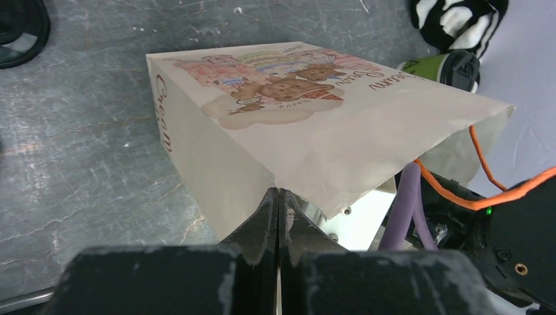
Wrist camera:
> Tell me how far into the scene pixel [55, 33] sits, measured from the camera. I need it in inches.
Approximately 11 in
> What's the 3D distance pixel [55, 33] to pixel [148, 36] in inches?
Approximately 3 in
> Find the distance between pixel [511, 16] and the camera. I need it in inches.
Approximately 25 in
